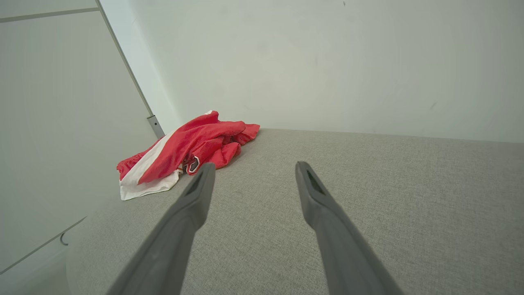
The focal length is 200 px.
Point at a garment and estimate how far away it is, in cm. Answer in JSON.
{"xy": [206, 141], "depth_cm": 37.9}
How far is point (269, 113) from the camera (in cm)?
72.2
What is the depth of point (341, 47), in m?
0.49
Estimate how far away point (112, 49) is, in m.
0.87
